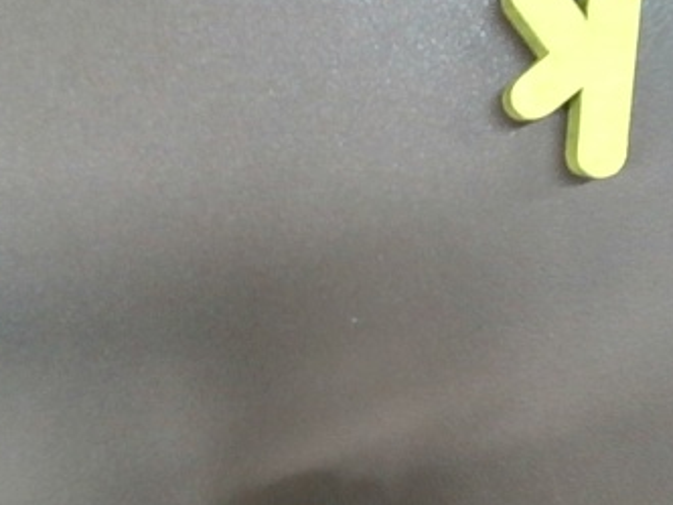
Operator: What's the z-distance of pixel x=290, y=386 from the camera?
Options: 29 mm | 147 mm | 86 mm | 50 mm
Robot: 147 mm
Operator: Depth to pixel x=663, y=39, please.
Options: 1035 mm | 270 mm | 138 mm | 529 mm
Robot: 138 mm
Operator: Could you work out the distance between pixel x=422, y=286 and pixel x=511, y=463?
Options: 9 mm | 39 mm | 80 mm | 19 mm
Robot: 39 mm
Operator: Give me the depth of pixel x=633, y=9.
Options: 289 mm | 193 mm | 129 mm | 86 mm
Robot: 129 mm
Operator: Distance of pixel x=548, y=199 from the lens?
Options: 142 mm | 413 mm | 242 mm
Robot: 142 mm
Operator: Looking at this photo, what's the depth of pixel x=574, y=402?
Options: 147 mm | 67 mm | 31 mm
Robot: 147 mm
